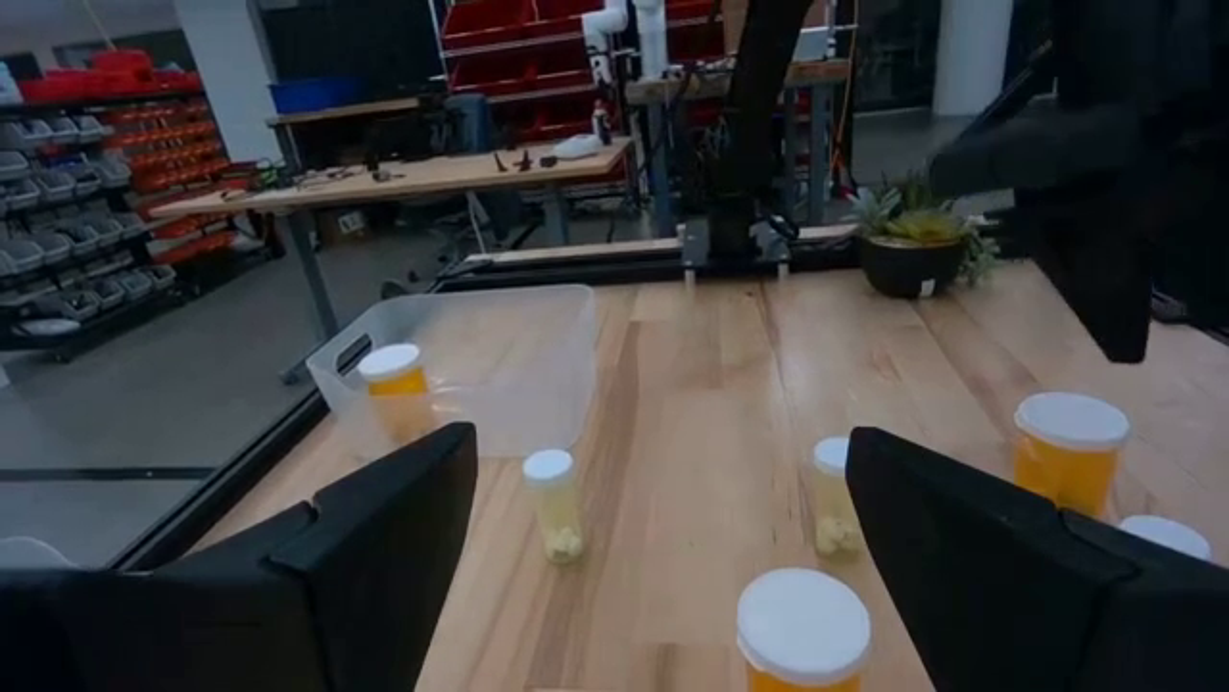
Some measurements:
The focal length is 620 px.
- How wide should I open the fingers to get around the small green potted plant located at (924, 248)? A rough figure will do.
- 4 in
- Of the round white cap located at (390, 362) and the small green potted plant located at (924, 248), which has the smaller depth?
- The round white cap
